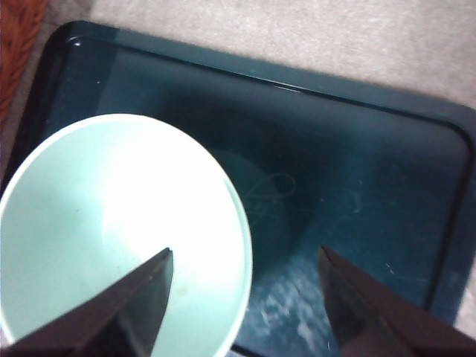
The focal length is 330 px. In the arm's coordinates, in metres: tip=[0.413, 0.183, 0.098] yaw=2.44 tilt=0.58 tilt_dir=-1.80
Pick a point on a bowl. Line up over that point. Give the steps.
Bowl: pixel (120, 187)
Spot straight below the gripper: (249, 257)
Offset right in the image ≈ -0.083 m
Offset up in the image ≈ 0.031 m
Image right, in the arm's axes = (cos(yaw), sin(yaw)) = (cos(2.44), sin(2.44)) = (-0.764, 0.645)
Image up, in the arm's axes = (-sin(yaw), cos(yaw)) = (-0.645, -0.764)
Move = offset right × image right + offset up × image up = -0.083 × (-0.764, 0.645) + 0.031 × (-0.645, -0.764) = (0.043, -0.077) m
Target = tip + move = (0.413, 0.183) + (0.043, -0.077) = (0.456, 0.106) m
Distance to move = √(0.043² + (-0.077)²) = 0.088 m
Lined up already (within 0.02 m)? 0.088 ≥ 0.02, so no
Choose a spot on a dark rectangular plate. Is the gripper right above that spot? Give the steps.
Dark rectangular plate: pixel (359, 169)
Spot straight below the gripper: (249, 257)
Offset right in the image ≈ 0.044 m
Offset up in the image ≈ 0.041 m
Image right, in the arm's axes = (cos(yaw), sin(yaw)) = (cos(2.44), sin(2.44)) = (-0.764, 0.645)
Image up, in the arm's axes = (-sin(yaw), cos(yaw)) = (-0.645, -0.764)
Move = offset right × image right + offset up × image up = 0.044 × (-0.764, 0.645) + 0.041 × (-0.645, -0.764) = (-0.060, -0.003) m
Target = tip + move = (0.413, 0.183) + (-0.060, -0.003) = (0.353, 0.180) m
Distance to move = √((-0.060)² + (-0.003)²) = 0.060 m
Lined up (within 0.02 m)? 0.060 ≥ 0.02, so no
